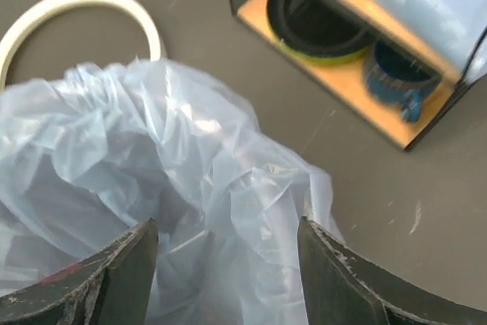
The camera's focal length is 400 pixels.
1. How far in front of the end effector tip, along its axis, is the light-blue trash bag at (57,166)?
about 7.1cm
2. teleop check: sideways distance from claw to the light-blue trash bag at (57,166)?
left: 10.1cm
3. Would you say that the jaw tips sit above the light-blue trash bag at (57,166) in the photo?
no
